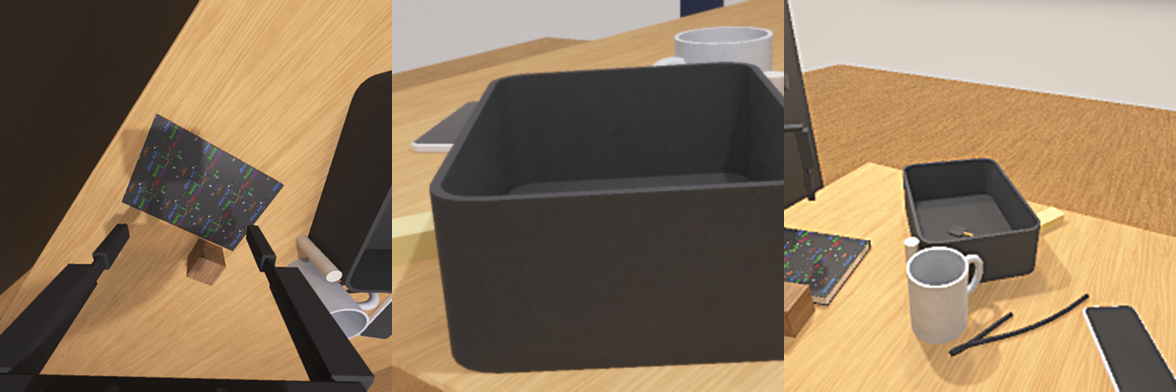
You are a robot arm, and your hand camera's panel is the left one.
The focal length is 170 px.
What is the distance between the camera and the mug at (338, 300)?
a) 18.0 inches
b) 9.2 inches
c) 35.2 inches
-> b
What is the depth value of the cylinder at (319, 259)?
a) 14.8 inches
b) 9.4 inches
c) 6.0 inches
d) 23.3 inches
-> b
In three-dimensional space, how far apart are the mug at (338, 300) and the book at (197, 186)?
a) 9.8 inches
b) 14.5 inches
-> a
